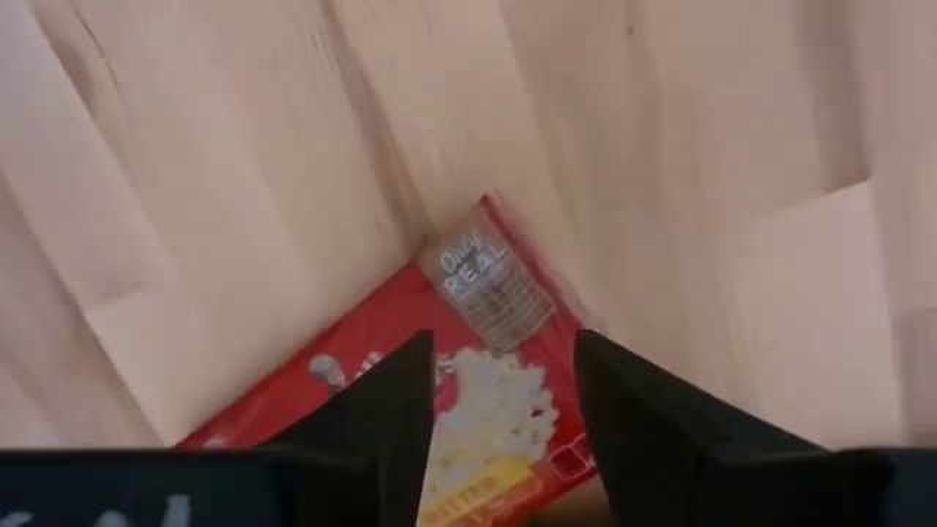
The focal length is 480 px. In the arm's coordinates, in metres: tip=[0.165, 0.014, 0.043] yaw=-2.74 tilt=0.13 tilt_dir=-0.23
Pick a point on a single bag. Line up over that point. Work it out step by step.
Single bag: pixel (469, 365)
Spot straight below the gripper: (512, 284)
Offset right in the image: about -0.012 m
Offset up in the image: about -0.026 m
Image right, in the arm's axes = (cos(yaw), sin(yaw)) = (cos(-2.74), sin(-2.74)) = (-0.920, -0.391)
Image up, in the arm's axes = (-sin(yaw), cos(yaw)) = (0.391, -0.920)
Move = offset right * image right + offset up * image up = -0.012 * (-0.920, -0.391) + (-0.026) * (0.391, -0.920) = (0.001, 0.029) m
Target = tip + move = (0.165, 0.014) + (0.001, 0.029) = (0.166, 0.043) m
Length of the move = sqrt(0.001^2 + 0.029^2) = 0.029 m
Lined up already (within 0.02 m)? 0.029 >= 0.02, so no
